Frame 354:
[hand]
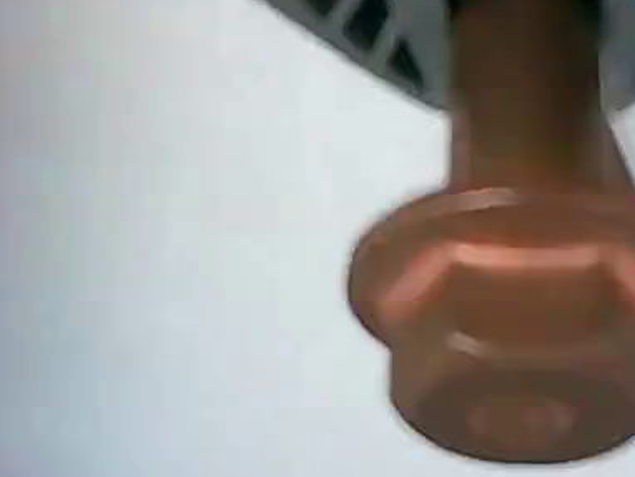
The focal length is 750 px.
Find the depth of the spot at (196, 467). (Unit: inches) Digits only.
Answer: 11.9
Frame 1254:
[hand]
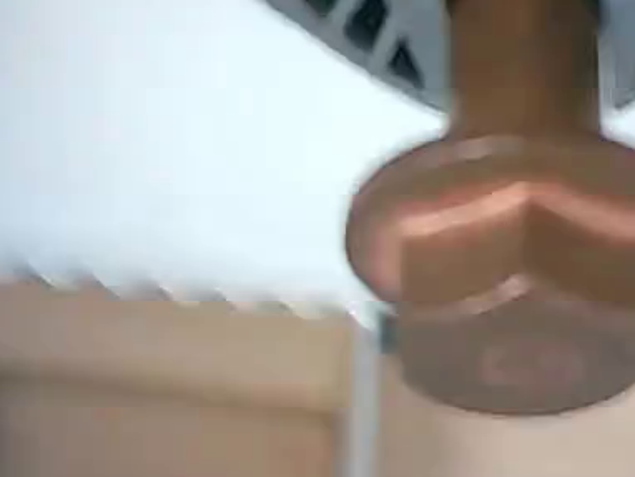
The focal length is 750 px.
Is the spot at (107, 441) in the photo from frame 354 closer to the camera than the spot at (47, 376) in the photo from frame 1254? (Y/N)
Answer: Y
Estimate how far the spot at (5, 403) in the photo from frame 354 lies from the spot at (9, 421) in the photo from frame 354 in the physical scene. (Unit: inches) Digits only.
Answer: 0.3
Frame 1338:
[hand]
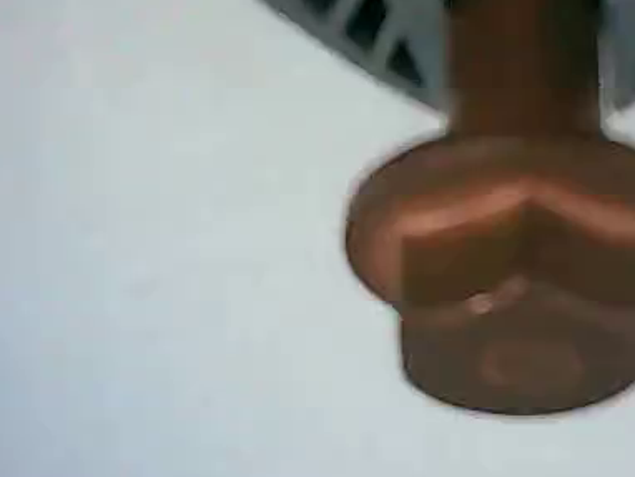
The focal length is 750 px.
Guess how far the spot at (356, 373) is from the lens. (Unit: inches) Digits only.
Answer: 12.3
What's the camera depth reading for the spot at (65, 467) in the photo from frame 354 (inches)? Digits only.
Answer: 11.8
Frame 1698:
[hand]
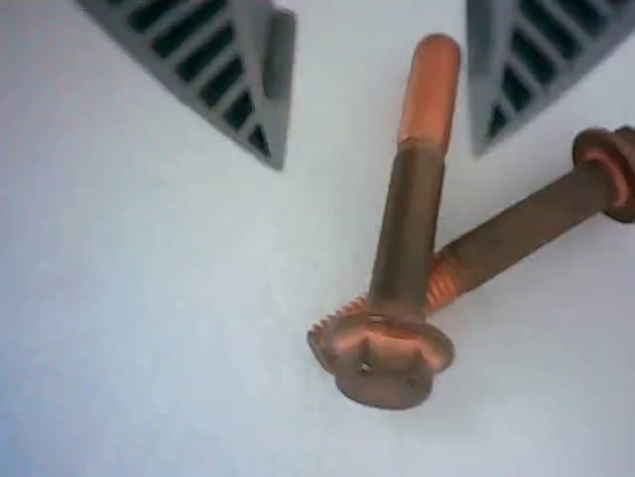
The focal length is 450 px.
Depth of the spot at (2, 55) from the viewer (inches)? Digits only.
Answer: 8.4
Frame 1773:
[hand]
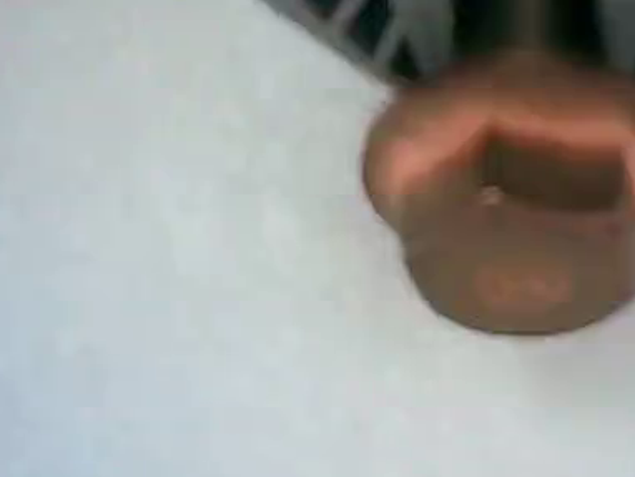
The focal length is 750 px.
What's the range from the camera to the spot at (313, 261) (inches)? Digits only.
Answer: 6.2
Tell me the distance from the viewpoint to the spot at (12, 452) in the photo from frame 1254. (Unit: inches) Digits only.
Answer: 14.0
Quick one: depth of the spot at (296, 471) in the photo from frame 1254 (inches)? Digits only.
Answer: 13.9
